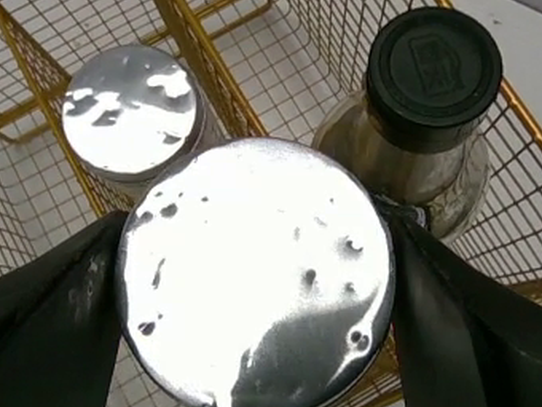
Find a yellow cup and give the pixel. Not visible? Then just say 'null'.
null
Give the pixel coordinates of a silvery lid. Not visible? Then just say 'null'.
x=255, y=278
